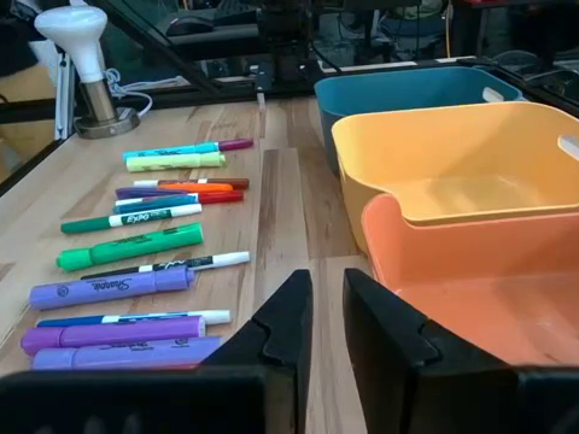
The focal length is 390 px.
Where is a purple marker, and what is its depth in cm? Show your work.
Location: (64, 294)
Endpoints: (30, 299), (193, 277)
Size in the image = sqrt((193 - 30)^2 + (299 - 277)^2) = 164 px
Real size: about 12.2 cm
Depth = focal length * real size / size in the image = 390 * 12.2 / 164 = 29.0 cm
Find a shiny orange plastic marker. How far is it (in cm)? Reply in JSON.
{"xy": [185, 187], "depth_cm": 42.3}
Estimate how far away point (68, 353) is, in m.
0.247
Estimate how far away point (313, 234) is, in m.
0.350
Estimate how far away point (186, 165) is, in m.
0.482
